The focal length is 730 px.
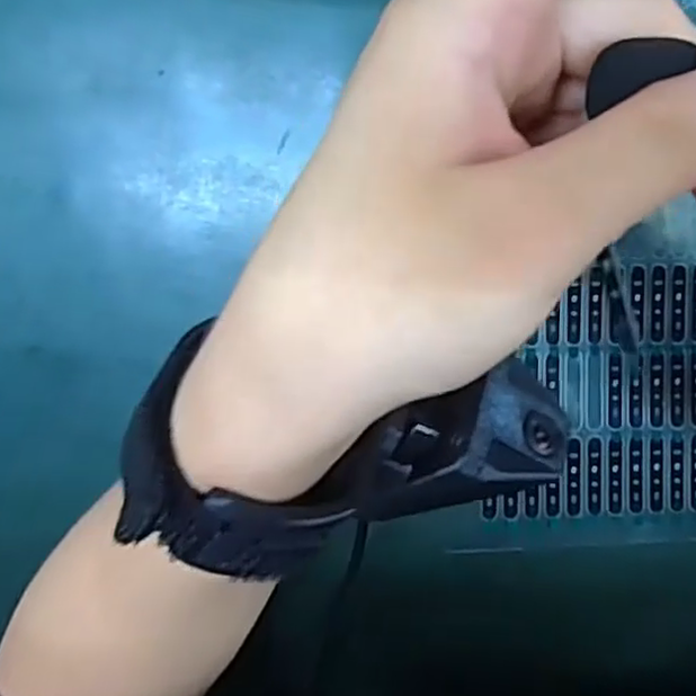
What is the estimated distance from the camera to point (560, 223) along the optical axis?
9.9 cm

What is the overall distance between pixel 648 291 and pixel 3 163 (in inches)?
10.47

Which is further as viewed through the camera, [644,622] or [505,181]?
[644,622]

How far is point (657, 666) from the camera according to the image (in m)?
0.31

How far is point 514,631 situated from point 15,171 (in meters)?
0.27

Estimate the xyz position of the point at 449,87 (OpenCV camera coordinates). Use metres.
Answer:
(0.016, -0.039, 0.104)

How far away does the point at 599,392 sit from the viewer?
1.005 feet

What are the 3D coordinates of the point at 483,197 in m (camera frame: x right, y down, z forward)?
(0.020, -0.021, 0.101)

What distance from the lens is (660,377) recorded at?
30.3 cm

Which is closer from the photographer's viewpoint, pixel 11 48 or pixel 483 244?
pixel 483 244

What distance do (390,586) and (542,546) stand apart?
65 millimetres

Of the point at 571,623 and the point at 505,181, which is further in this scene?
the point at 571,623

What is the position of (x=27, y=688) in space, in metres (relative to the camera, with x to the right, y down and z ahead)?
(-0.089, 0.095, 0.252)

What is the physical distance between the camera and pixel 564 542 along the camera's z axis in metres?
0.32

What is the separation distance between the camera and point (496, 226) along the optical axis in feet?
0.33

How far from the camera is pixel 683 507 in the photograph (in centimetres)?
31.4

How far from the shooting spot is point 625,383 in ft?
1.00

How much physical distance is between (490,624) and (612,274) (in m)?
0.15

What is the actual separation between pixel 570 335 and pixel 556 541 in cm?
8.8

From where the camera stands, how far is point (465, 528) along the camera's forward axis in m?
0.32

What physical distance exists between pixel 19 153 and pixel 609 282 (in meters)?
0.24
